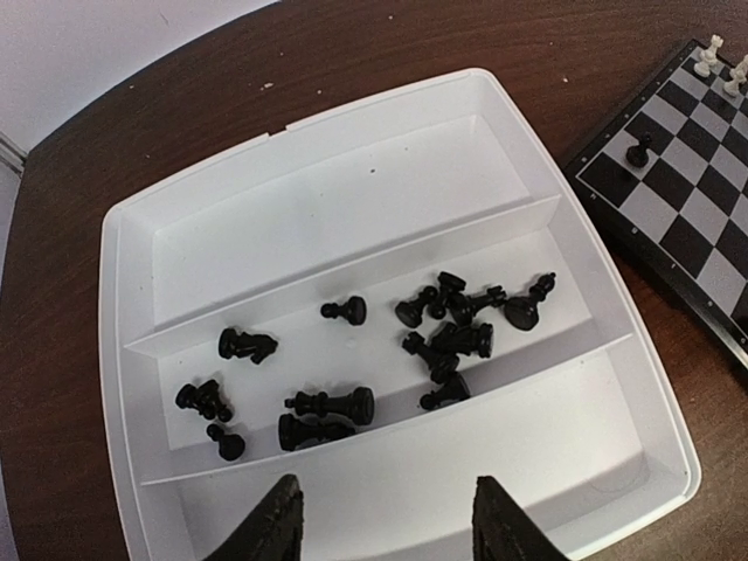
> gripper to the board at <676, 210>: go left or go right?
Right
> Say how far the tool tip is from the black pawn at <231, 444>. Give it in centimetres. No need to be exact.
13 cm
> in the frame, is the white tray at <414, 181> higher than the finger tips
Yes
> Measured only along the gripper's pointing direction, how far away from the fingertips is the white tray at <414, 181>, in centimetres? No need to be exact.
19 cm
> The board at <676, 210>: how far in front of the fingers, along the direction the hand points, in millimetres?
136 mm
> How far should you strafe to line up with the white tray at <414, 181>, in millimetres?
Right: 16 mm
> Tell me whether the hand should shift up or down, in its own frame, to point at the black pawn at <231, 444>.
Down
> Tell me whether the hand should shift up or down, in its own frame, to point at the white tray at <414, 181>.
Up
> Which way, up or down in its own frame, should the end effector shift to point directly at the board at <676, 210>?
Up
